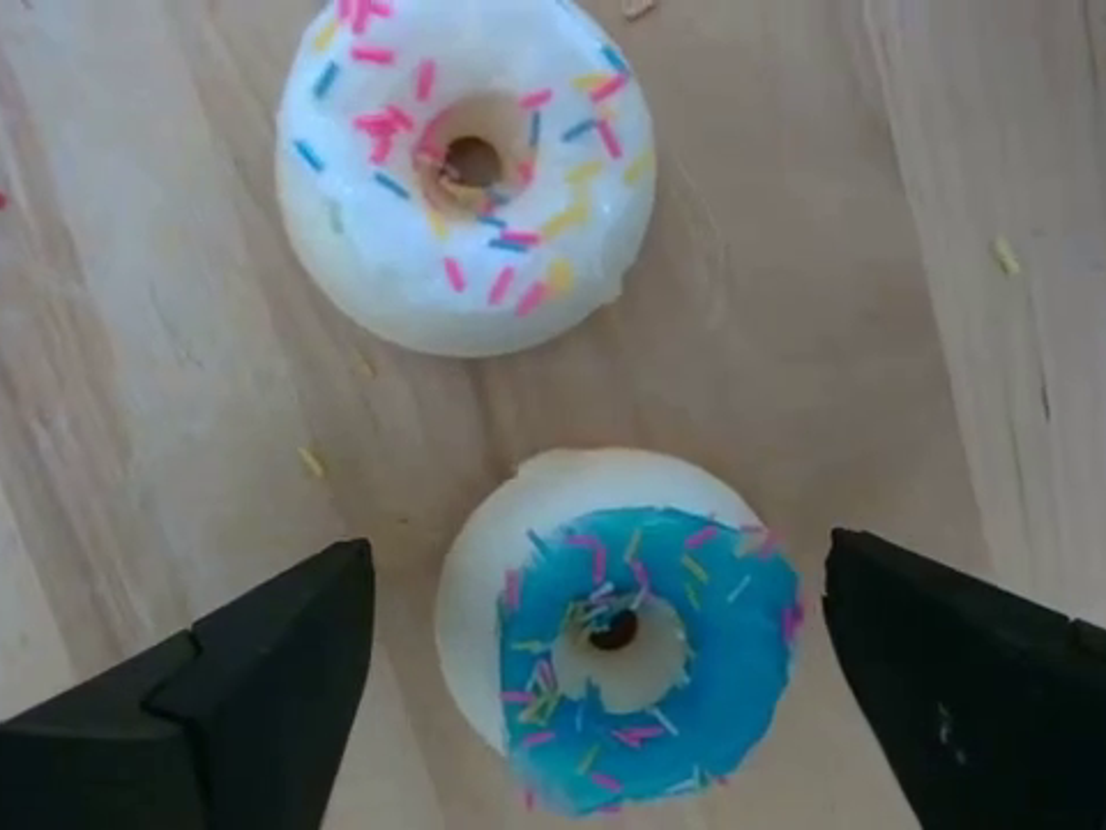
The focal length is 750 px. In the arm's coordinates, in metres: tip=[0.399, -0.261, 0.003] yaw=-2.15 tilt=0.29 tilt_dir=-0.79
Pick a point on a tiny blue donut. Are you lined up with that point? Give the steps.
Tiny blue donut: at (616, 628)
Going straight down, the gripper lands at: (593, 552)
Error right in the image ≈ 0.003 m
Error up in the image ≈ -0.010 m
Image right, in the arm's axes = (cos(yaw), sin(yaw)) = (cos(-2.15), sin(-2.15)) = (-0.547, -0.837)
Image up, in the arm's axes = (-sin(yaw), cos(yaw)) = (0.837, -0.547)
Move = error right * image right + error up * image up = 0.003 * (-0.547, -0.837) + (-0.010) * (0.837, -0.547) = (-0.010, 0.003) m
Target = tip + move = (0.399, -0.261) + (-0.010, 0.003) = (0.389, -0.258) m
Distance to move = sqrt((-0.010)^2 + 0.003^2) = 0.010 m
Lined up (within 0.02 m)? 0.010 < 0.02, so yes
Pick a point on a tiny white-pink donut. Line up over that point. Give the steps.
Tiny white-pink donut: at (468, 169)
Going straight down, the gripper lands at: (593, 552)
Error right in the image ≈ -0.017 m
Error up in the image ≈ 0.052 m
Image right, in the arm's axes = (cos(yaw), sin(yaw)) = (cos(-2.15), sin(-2.15)) = (-0.547, -0.837)
Image up, in the arm's axes = (-sin(yaw), cos(yaw)) = (0.837, -0.547)
Move = error right * image right + error up * image up = -0.017 * (-0.547, -0.837) + 0.052 * (0.837, -0.547) = (0.053, -0.014) m
Target = tip + move = (0.399, -0.261) + (0.053, -0.014) = (0.452, -0.275) m
Distance to move = sqrt(0.053^2 + (-0.014)^2) = 0.055 m
Lined up to begin with (within 0.02 m)? 0.055 >= 0.02, so no
